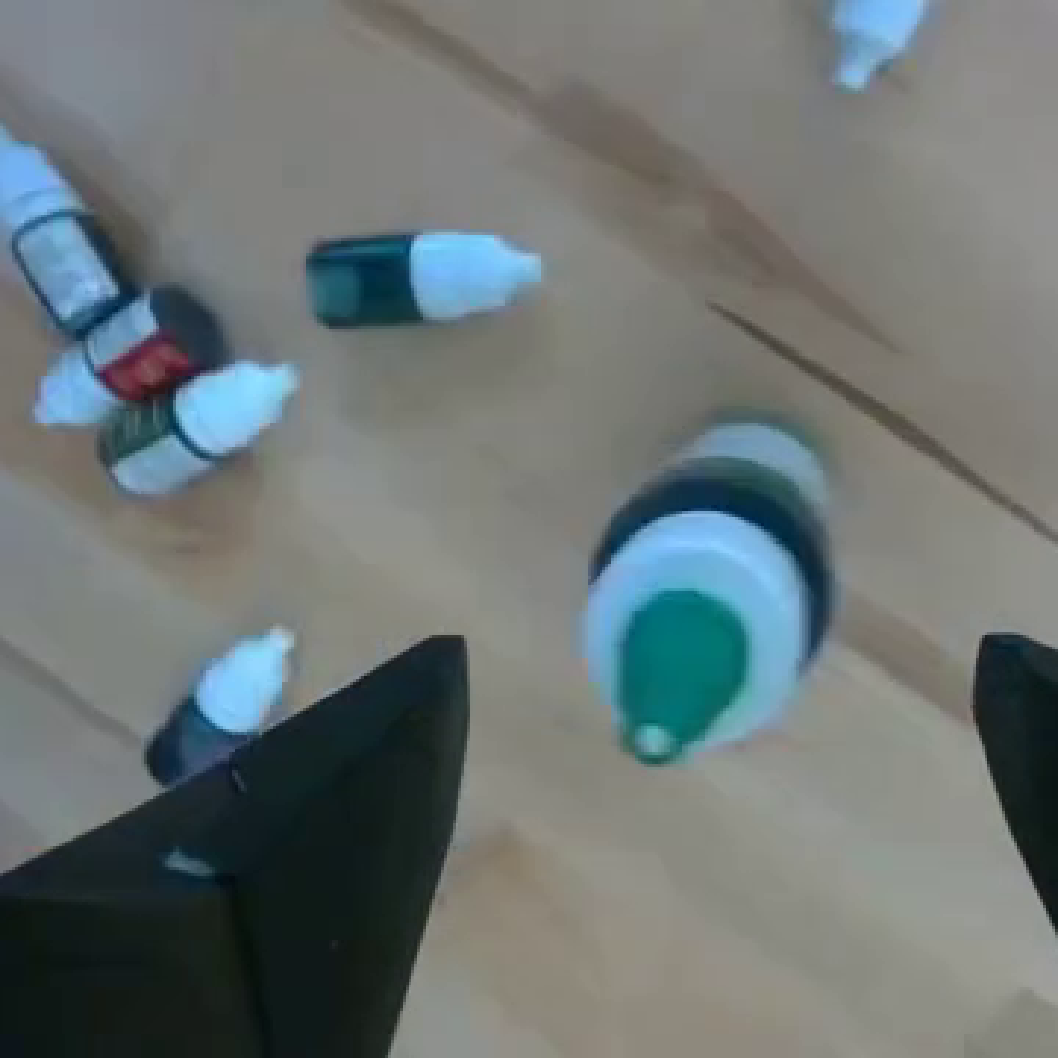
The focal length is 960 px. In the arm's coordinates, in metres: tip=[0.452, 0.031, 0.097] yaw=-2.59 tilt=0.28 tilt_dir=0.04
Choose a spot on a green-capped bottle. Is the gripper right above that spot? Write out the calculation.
Green-capped bottle: pixel (712, 577)
Spot straight below the gripper: (746, 686)
Offset right in the picture ≈ -0.005 m
Offset up in the picture ≈ 0.010 m
Picture right, in the arm's axes = (cos(yaw), sin(yaw)) = (cos(-2.59), sin(-2.59)) = (-0.852, -0.524)
Picture up, in the arm's axes = (-sin(yaw), cos(yaw)) = (0.524, -0.852)
Move = offset right × picture right + offset up × picture up = -0.005 × (-0.852, -0.524) + 0.010 × (0.524, -0.852) = (0.010, -0.006) m
Target = tip + move = (0.452, 0.031) + (0.010, -0.006) = (0.462, 0.025) m
Distance to move = √(0.010² + (-0.006)²) = 0.012 m
Lined up (within 0.02 m)? 0.012 < 0.02, so yes
